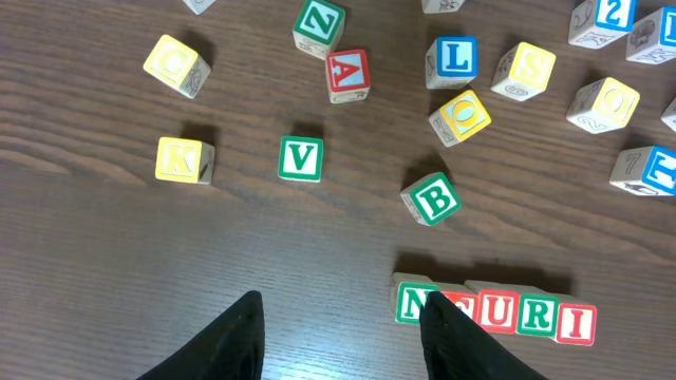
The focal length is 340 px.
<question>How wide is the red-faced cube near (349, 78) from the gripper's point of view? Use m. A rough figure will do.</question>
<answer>0.03 m</answer>
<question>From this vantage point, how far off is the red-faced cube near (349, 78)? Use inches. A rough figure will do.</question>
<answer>10 in</answer>
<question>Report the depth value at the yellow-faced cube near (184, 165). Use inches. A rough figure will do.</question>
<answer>10 in</answer>
